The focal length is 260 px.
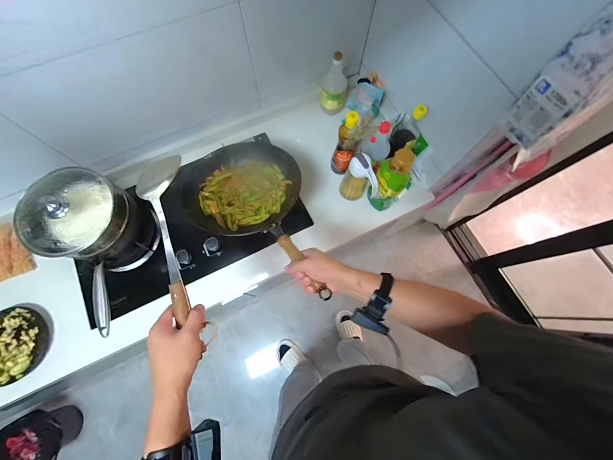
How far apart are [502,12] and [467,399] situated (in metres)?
0.664

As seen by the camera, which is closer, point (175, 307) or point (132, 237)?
point (175, 307)

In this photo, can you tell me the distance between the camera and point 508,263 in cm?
201.1

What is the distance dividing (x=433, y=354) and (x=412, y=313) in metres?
0.371

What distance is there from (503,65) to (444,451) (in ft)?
2.205

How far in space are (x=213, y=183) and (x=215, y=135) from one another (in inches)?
12.10

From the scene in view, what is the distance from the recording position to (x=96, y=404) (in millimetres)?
1558

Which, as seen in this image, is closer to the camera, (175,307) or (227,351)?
(175,307)

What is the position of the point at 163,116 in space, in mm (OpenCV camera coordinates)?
(-486, -384, 874)

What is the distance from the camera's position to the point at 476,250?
1835 mm

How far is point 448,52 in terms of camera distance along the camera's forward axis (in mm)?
643

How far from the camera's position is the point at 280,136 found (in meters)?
1.020

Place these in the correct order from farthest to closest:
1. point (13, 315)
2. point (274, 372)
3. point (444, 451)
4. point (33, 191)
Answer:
point (274, 372), point (13, 315), point (33, 191), point (444, 451)

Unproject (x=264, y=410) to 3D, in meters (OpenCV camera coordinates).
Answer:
(-0.247, 1.057, 1.511)

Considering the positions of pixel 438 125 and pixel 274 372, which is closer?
pixel 438 125

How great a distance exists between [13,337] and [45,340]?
0.287 ft

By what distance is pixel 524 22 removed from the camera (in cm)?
46.1

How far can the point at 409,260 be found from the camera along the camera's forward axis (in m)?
1.759

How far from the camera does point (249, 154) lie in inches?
31.28

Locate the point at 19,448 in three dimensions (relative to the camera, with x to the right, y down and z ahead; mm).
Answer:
(-1426, 1083, 1282)

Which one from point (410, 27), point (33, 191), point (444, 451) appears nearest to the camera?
point (444, 451)

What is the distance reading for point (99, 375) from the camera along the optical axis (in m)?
1.559

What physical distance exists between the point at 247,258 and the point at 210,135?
2.807 feet
